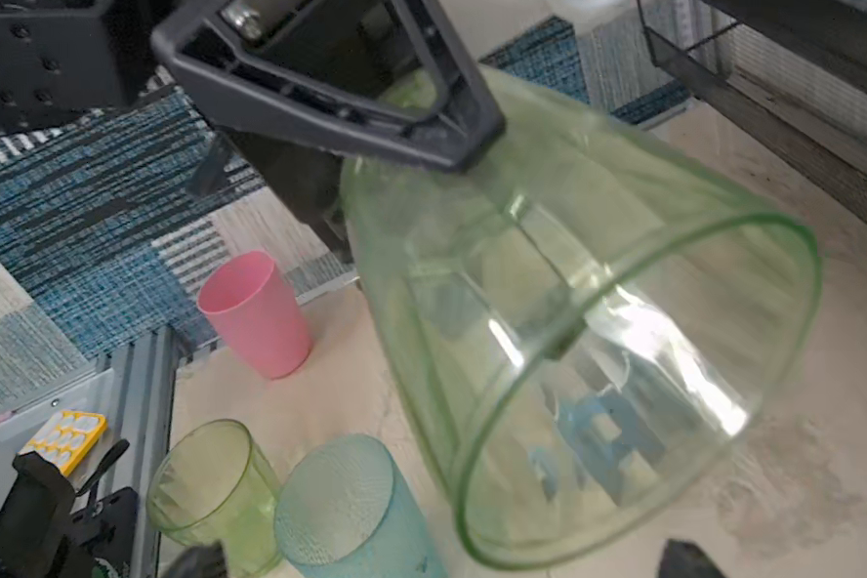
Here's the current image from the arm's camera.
Do you think the peach-pink cup is too wide for the gripper fingers if they open to 5.5 cm?
yes
Which direction must the peach-pink cup be moved, horizontally, to be centred in the photograph?
right
